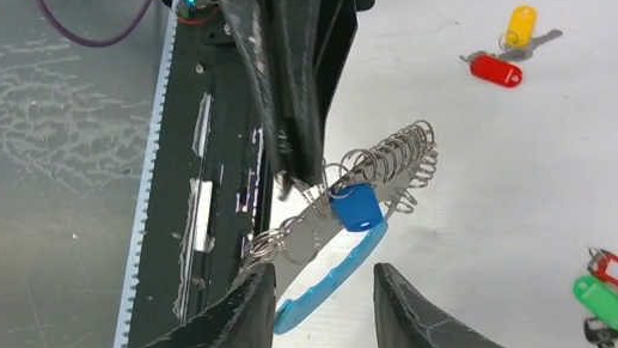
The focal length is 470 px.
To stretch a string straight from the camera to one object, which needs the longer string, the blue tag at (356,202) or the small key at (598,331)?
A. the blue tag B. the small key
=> B. the small key
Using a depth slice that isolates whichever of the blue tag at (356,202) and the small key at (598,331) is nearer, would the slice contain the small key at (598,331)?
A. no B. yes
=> A. no
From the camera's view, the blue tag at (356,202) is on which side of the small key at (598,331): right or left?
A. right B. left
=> B. left
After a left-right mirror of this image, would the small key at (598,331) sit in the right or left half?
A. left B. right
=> A. left
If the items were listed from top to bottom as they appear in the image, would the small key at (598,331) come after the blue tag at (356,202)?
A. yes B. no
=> A. yes
